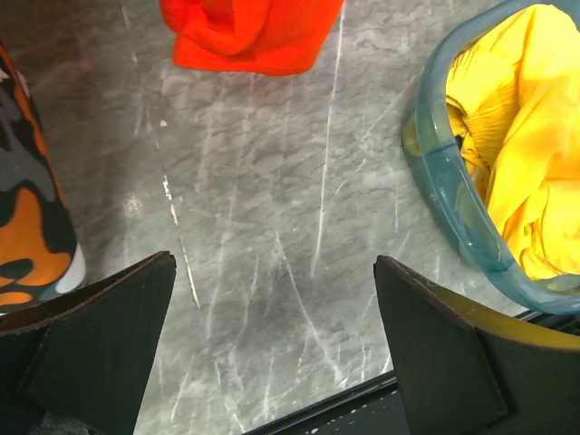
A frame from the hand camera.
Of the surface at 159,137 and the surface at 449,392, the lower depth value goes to the surface at 449,392.
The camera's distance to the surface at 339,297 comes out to 12.3 inches.
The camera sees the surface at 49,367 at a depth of 2.8 inches.
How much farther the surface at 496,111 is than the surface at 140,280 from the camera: 7.4 inches.
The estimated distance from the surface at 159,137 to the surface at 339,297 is 7.9 inches.
